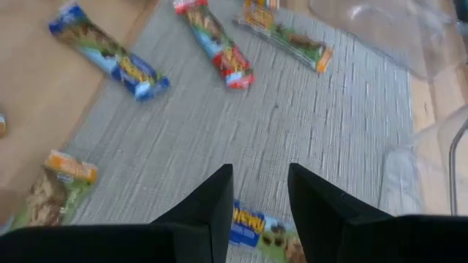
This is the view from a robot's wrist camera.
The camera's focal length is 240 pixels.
- fingertip-to-blue bar near (252, 220) distance: 11.0 cm
